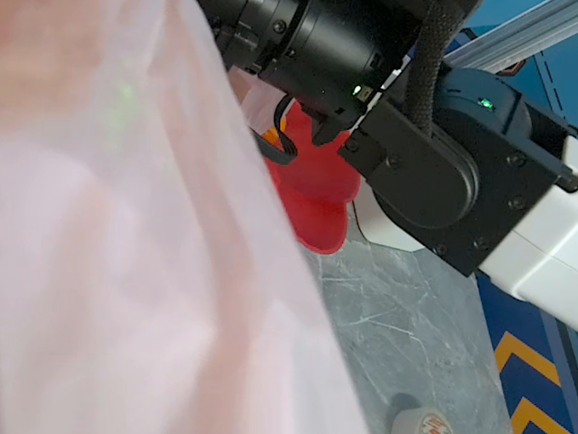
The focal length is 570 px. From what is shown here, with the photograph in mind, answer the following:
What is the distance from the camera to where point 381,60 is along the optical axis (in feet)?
0.810

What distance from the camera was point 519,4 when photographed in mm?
876

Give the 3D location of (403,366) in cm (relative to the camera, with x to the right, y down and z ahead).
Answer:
(10.8, 13.8, 59.6)

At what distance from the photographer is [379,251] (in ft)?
2.061

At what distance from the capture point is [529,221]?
0.233 meters

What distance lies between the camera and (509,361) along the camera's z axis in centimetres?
84.3

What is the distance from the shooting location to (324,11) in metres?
0.236

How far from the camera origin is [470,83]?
253mm

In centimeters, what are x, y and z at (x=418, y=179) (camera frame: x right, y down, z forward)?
(4.9, -1.4, 23.4)

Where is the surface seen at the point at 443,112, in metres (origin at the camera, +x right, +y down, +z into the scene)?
(0.058, -0.038, 0.232)

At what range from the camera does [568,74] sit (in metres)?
0.883

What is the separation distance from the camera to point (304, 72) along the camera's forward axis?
0.245 metres
